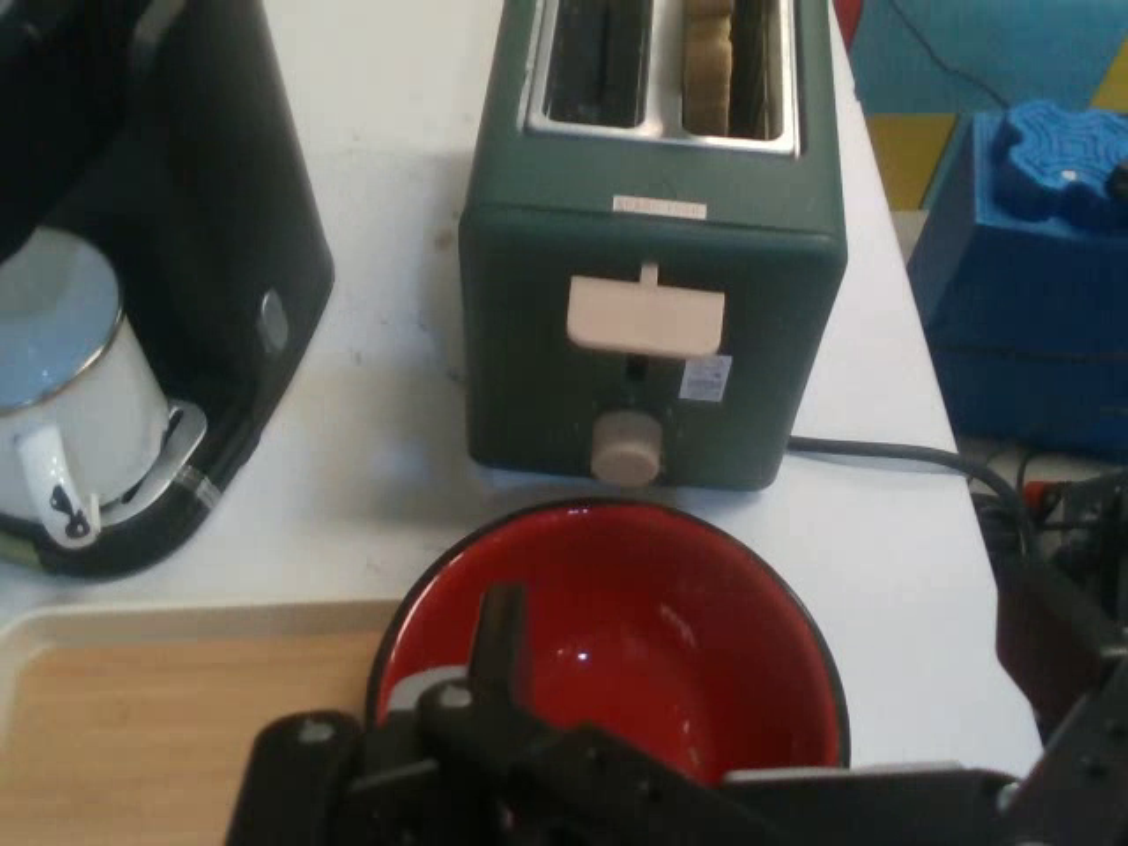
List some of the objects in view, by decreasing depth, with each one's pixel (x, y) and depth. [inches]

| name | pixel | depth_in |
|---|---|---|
| blue plastic box | [1019, 265] | 37.4 |
| red bowl | [656, 628] | 16.2 |
| wooden tray | [129, 727] | 15.5 |
| white enamel mug | [83, 413] | 14.6 |
| bread slice | [707, 36] | 14.3 |
| black coffee machine | [159, 134] | 13.9 |
| green toaster | [653, 238] | 13.4 |

